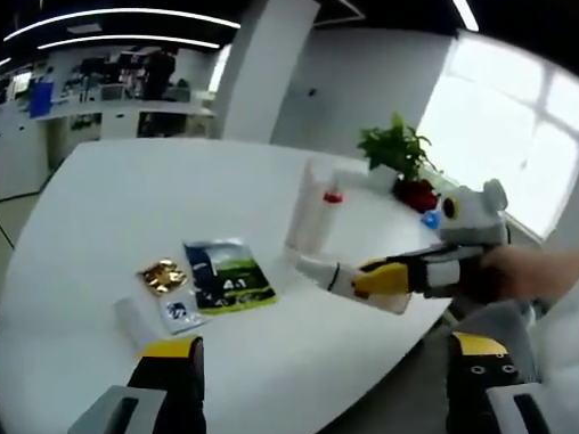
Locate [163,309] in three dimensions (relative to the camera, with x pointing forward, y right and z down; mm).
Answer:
(265, -166, 114)

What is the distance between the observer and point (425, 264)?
0.19 meters

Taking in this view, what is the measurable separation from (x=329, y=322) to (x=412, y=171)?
3.190 ft

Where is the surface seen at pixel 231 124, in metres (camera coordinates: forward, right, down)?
(2.671, -0.701, -1.095)

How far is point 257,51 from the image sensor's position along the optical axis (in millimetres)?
2271

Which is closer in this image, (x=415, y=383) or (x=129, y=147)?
(x=415, y=383)

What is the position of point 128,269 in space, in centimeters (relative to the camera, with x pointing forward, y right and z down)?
(29.9, -24.7, 7.2)

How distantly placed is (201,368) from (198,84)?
6386 mm

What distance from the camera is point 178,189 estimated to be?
0.56 meters

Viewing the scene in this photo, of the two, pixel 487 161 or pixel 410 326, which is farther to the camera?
pixel 487 161

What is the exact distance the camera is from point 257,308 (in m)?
0.32

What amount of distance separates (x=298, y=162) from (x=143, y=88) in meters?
3.39

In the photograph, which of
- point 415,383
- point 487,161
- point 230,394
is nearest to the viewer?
point 230,394

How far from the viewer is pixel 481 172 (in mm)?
1714

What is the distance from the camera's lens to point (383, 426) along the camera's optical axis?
0.18m

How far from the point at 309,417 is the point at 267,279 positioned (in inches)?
8.69

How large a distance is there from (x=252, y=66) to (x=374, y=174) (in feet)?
7.16

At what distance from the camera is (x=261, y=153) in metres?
1.11

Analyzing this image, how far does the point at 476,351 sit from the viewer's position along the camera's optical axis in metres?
0.07

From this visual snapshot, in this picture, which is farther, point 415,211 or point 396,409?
point 415,211

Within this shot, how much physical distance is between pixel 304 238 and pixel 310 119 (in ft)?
10.43

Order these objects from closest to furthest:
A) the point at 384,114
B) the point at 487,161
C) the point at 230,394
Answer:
the point at 230,394 → the point at 487,161 → the point at 384,114

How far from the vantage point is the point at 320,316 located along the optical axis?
0.33m
